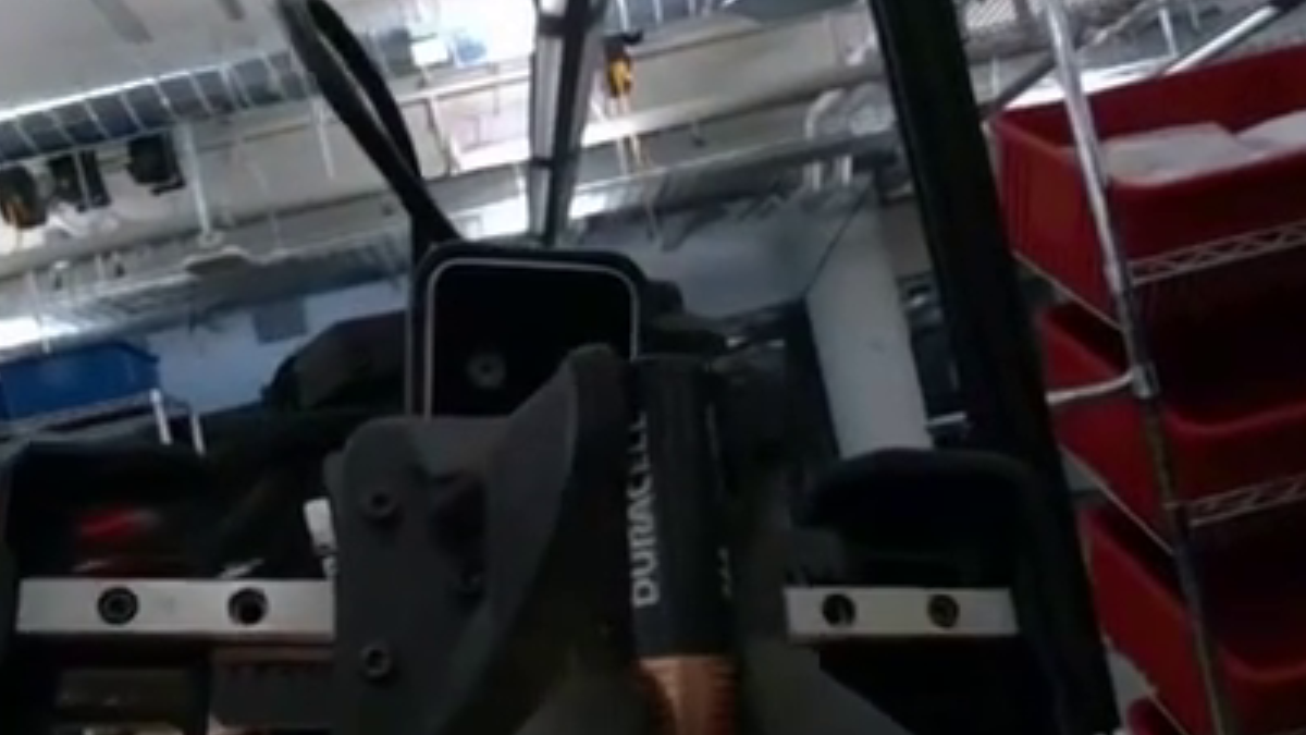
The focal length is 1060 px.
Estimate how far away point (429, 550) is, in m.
0.16
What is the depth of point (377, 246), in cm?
467.0
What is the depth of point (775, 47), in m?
4.54
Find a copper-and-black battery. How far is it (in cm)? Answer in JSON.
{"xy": [670, 491], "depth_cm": 10.7}
